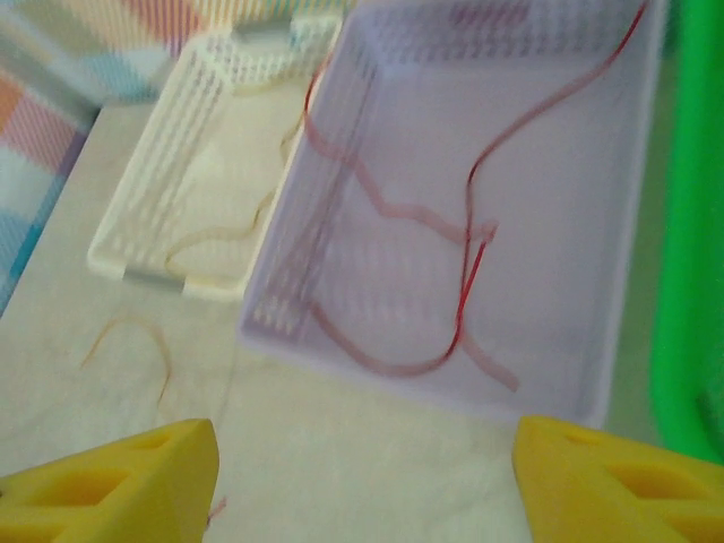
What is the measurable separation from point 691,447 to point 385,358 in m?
0.214

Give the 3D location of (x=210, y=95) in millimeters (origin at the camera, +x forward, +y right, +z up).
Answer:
(541, -178, 217)

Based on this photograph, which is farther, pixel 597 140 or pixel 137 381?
pixel 137 381

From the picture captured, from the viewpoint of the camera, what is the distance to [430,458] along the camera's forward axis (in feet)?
1.093

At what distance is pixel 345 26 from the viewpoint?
0.415 meters

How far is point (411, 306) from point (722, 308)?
214 mm

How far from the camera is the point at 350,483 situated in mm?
349

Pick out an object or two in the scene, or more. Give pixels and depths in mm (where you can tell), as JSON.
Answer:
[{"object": "red cable", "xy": [463, 306]}, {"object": "white basket", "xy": [147, 215], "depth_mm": 492}, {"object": "lilac basket", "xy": [629, 225], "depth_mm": 258}]

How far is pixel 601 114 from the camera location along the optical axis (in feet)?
1.214

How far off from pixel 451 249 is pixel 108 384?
39.6cm

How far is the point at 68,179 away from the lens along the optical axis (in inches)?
25.89

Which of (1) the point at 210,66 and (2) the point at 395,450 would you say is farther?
(1) the point at 210,66

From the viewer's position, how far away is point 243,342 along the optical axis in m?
0.334

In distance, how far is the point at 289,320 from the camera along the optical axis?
15.43 inches

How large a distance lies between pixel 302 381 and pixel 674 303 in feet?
0.928

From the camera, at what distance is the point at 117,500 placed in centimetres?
6.2

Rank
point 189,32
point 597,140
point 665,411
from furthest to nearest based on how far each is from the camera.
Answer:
point 189,32 → point 597,140 → point 665,411

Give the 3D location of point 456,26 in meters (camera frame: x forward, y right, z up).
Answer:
(0.402, 0.091, 0.225)
